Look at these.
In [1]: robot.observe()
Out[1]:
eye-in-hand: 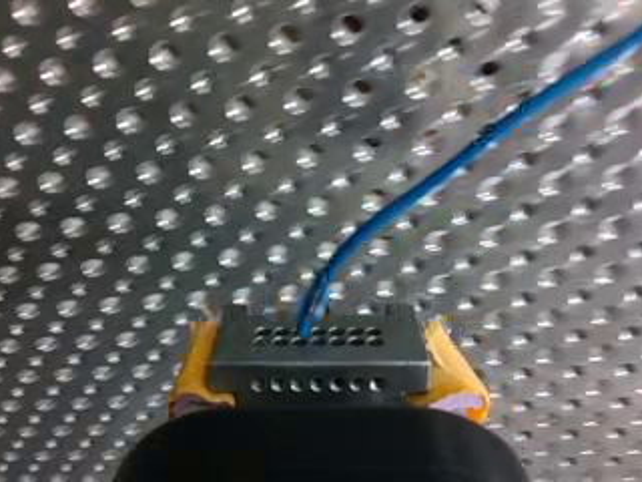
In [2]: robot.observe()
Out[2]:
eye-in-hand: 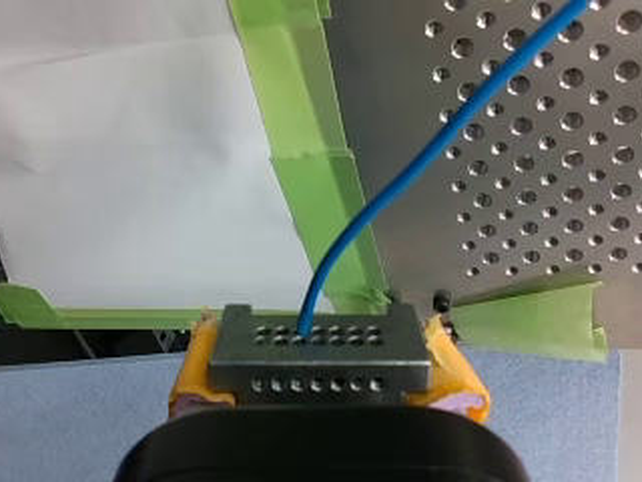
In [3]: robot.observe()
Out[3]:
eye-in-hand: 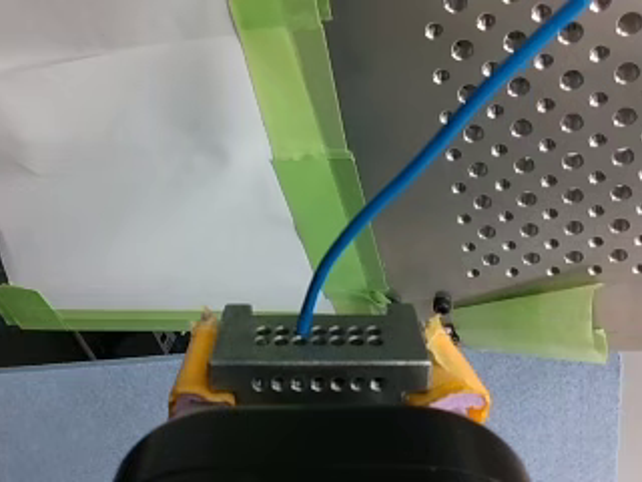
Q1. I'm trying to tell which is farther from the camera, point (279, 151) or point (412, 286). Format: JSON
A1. {"estimate": "point (412, 286)"}

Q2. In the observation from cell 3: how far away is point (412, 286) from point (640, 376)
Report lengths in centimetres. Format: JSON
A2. {"estimate_cm": 16.5}

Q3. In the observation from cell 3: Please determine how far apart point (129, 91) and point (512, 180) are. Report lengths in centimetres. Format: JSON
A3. {"estimate_cm": 19.6}

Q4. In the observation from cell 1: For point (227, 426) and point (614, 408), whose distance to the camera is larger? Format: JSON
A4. {"estimate": "point (614, 408)"}

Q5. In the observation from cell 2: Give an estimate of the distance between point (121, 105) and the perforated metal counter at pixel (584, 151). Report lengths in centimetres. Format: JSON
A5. {"estimate_cm": 22.9}

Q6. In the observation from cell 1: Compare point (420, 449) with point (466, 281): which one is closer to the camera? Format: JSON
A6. {"estimate": "point (420, 449)"}

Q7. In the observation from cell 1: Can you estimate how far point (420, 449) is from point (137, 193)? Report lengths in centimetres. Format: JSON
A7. {"estimate_cm": 17.7}

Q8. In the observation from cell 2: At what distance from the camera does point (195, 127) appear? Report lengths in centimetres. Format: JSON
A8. {"estimate_cm": 31.4}

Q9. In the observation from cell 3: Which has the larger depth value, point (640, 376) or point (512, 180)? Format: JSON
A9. {"estimate": "point (640, 376)"}

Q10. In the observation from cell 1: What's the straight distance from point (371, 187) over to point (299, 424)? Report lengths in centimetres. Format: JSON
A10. {"estimate_cm": 14.5}

